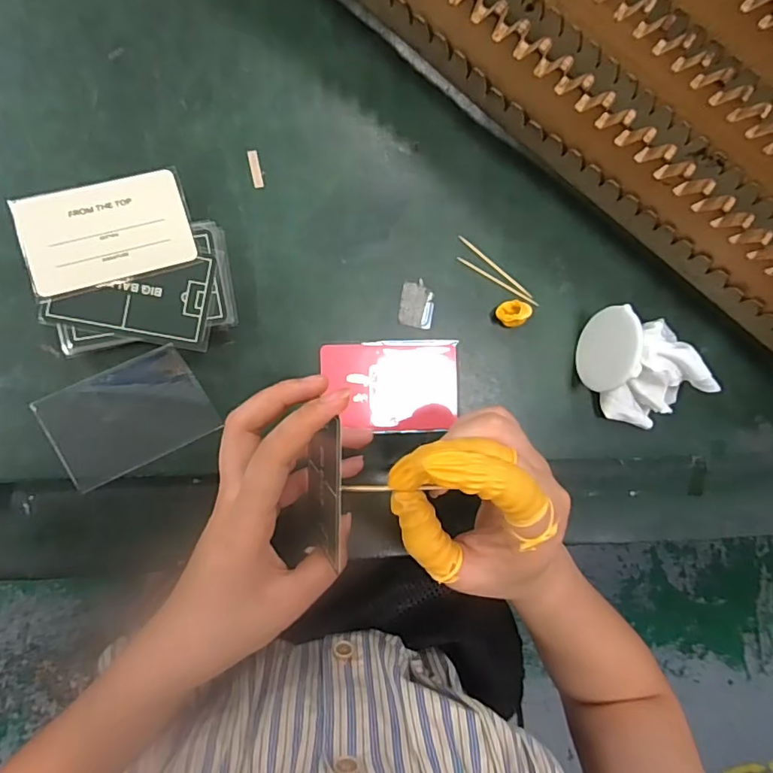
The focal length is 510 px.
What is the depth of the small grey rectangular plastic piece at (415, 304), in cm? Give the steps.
Edges: (421, 278), (421, 329)
Real span: about 3.2 cm
Span in the image = 329 - 278 = 51 px
Depth = focal length * real span / span in the image = 510 * 3.2 / 51 = 32.0 cm
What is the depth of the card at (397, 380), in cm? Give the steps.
Edges: (319, 373), (457, 373)
Real span: about 8.7 cm
Span in the image = 457 - 319 = 138 px
Depth = focal length * real span / span in the image = 510 * 8.7 / 138 = 32.2 cm
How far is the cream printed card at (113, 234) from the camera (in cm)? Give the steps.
Edges: (21, 252), (187, 214)
Real span: about 9.3 cm
Span in the image = sqrt((187 - 21)^2 + (252 - 214)^2) = 170 px
Depth = focal length * real span / span in the image = 510 * 9.3 / 170 = 27.9 cm
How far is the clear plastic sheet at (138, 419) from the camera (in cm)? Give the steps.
Edges: (53, 449), (198, 381)
Real span: about 9.2 cm
Span in the image = sqrt((198 - 53)^2 + (449 - 381)^2) = 160 px
Depth = focal length * real span / span in the image = 510 * 9.2 / 160 = 29.3 cm
